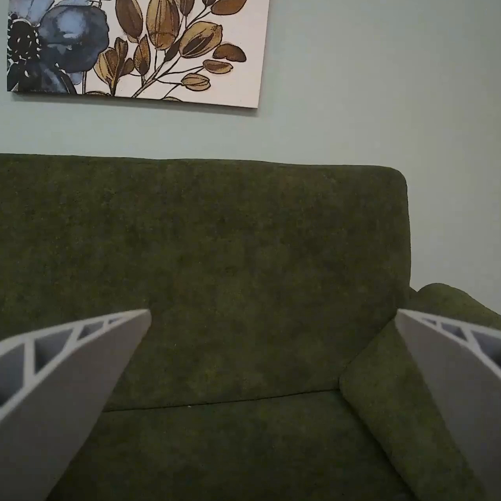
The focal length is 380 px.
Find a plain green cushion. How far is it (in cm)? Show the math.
Position in the image: (268, 271)
Opposite edges: (146, 406), (153, 160)
Size in the image = sqrt((153 - 146)^2 + (406 - 160)^2) = 246 px
Actual size: about 43.6 cm
Depth = focal length * actual size / size in the image = 380 * 43.6 / 246 = 67.3 cm
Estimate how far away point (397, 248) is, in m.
0.789
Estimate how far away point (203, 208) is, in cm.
67.7
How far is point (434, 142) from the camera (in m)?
1.193
